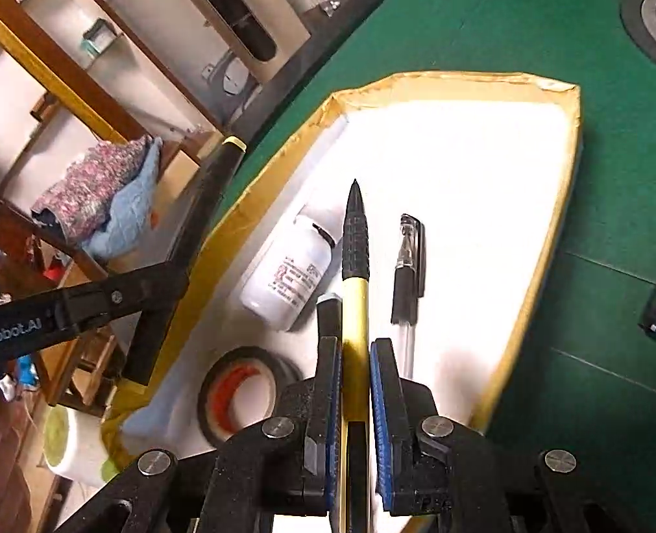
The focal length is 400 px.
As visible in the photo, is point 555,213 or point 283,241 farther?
point 283,241

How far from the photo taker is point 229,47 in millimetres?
1756

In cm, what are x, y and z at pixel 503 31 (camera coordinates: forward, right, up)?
(26.8, 14.4, 19.5)

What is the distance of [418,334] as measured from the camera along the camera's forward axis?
0.601 feet

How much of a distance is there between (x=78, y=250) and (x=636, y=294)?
1.372 m

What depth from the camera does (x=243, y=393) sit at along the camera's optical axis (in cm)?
20.8

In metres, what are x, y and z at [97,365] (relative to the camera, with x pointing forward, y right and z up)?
(0.998, -0.672, -0.289)

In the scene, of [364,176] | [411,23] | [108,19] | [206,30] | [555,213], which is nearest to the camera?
[555,213]

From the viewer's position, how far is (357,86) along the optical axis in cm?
31.8

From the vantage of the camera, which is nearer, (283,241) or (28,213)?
(283,241)

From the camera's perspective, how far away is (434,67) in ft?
0.928

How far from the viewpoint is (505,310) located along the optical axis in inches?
6.58

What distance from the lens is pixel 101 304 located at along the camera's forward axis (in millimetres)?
129

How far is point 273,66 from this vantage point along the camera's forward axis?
5.505 ft

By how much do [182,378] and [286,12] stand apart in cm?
180.4

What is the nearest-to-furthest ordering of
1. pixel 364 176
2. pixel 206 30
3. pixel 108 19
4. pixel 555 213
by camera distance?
pixel 555 213 < pixel 364 176 < pixel 108 19 < pixel 206 30

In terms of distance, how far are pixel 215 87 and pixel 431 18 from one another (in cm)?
176.5

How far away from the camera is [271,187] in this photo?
0.856ft

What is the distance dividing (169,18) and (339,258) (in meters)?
1.867

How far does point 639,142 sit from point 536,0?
0.200 meters

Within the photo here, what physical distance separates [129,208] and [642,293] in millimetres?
1434

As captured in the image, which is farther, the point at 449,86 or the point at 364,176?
the point at 364,176

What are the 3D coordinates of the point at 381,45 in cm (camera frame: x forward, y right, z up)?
(33.5, 4.9, 20.8)
